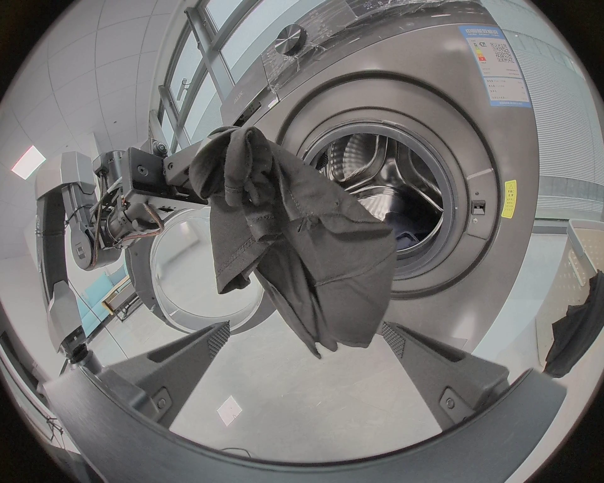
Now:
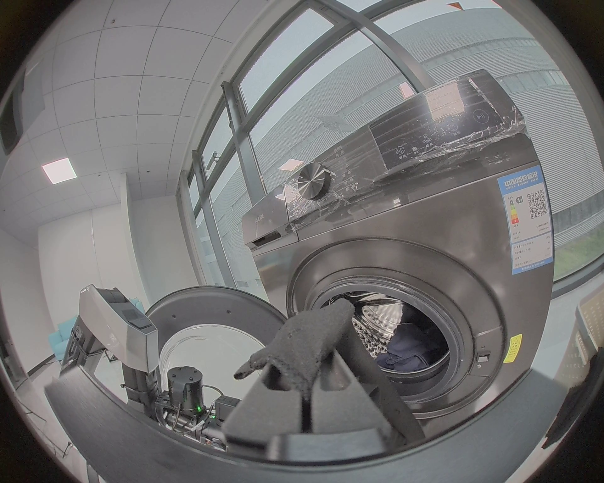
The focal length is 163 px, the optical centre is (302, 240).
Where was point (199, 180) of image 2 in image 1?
[171, 114]
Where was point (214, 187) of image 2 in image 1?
[189, 117]
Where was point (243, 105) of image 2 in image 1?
[212, 24]
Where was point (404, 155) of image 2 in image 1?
[371, 6]
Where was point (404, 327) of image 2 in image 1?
[391, 215]
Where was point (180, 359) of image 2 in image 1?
[169, 251]
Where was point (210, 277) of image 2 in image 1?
hidden
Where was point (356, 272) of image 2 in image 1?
[338, 119]
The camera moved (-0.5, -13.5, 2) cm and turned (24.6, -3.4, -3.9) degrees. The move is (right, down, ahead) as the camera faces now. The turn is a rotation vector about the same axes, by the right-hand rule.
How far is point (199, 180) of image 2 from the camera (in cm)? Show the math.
Match in image 1: (171, 114)
Lens distortion: too large to triangulate
Estimated depth ≈ 251.0 cm
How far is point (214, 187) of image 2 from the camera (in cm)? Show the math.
Match in image 1: (189, 117)
Lens distortion: too large to triangulate
Estimated depth ≈ 240.1 cm
